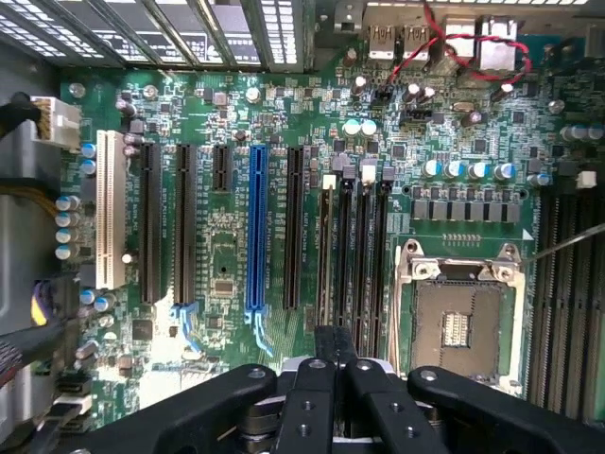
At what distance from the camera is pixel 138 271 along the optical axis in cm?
20.6

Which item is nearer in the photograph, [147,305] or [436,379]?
[436,379]

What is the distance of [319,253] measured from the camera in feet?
0.694

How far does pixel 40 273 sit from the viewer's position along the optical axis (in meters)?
0.205

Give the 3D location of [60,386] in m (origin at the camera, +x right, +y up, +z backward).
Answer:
(-0.139, -0.089, -0.211)

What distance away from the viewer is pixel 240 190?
0.211 metres

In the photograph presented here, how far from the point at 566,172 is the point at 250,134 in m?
0.178

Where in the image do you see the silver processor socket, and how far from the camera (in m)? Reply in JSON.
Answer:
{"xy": [458, 317], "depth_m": 0.213}

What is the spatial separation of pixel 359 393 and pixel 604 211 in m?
0.198

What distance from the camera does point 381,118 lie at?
0.683ft

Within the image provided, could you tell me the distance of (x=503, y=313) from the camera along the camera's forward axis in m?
0.213

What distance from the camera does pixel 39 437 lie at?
0.633ft

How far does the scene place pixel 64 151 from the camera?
210 millimetres

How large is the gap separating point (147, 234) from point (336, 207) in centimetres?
10.5

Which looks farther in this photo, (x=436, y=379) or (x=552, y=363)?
(x=552, y=363)

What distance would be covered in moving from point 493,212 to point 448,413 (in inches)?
5.55

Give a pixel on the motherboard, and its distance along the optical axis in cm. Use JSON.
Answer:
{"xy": [237, 256], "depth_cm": 21.3}

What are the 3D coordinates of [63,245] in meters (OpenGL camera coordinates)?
(-0.133, -0.008, -0.206)
